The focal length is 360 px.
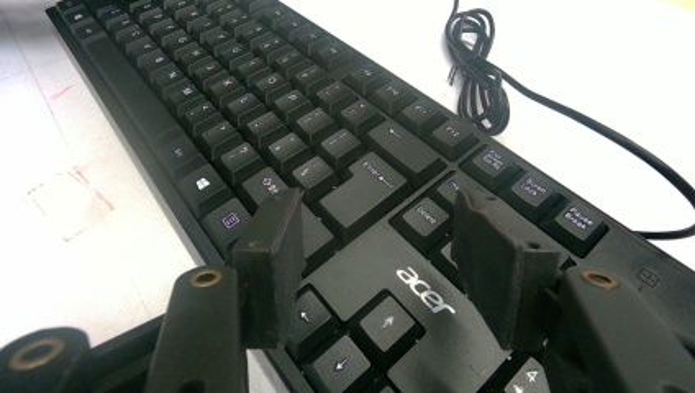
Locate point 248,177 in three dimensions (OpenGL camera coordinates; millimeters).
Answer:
(-42, 8, -152)

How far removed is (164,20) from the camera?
0.23 metres

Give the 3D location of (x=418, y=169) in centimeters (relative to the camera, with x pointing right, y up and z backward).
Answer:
(3.0, 1.1, -14.7)

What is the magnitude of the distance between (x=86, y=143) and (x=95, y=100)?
3.7cm

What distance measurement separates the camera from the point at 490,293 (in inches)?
3.09

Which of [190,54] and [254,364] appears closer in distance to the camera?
[254,364]

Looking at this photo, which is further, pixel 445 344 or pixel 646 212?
pixel 646 212

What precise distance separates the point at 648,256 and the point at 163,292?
18.2 cm

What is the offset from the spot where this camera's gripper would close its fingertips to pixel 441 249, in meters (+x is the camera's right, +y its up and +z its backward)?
(0.025, -0.013, -0.016)

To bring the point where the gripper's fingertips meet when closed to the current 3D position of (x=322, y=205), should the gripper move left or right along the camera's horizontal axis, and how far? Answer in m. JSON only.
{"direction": "left", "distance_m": 0.018}

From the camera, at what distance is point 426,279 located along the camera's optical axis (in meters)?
0.12

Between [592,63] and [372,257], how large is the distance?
20.5 cm

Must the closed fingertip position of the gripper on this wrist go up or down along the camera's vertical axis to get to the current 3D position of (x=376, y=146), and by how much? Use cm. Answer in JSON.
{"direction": "up", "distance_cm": 2.8}

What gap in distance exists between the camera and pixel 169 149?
0.16m

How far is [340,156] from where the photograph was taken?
153 mm

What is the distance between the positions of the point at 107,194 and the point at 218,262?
0.279 ft

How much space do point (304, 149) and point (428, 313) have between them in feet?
0.28

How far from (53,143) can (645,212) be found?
0.30 m

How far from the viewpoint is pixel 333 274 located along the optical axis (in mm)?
127

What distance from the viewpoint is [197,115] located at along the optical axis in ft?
0.57

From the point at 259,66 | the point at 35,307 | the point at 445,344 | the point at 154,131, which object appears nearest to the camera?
the point at 445,344

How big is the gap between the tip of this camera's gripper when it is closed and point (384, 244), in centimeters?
2.4

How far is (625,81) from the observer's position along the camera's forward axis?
21.3 centimetres

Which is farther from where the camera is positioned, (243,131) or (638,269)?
(243,131)

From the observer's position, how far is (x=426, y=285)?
0.12 metres

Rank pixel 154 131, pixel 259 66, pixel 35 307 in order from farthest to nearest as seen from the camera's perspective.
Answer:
pixel 259 66 > pixel 154 131 > pixel 35 307

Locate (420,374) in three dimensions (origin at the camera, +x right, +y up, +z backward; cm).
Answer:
(2.2, -5.5, -10.8)
